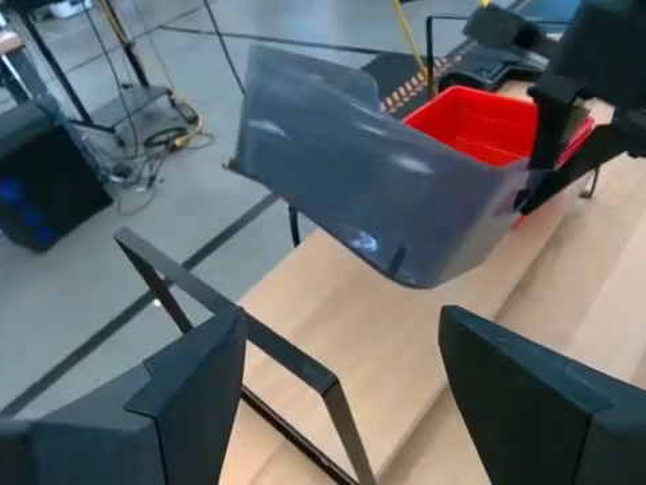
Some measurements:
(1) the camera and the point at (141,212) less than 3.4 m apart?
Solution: Yep
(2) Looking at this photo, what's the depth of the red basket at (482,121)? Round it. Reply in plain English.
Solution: The camera is 0.5 m from the red basket at (482,121).
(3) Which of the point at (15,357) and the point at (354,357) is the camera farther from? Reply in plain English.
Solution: It would be the point at (15,357).
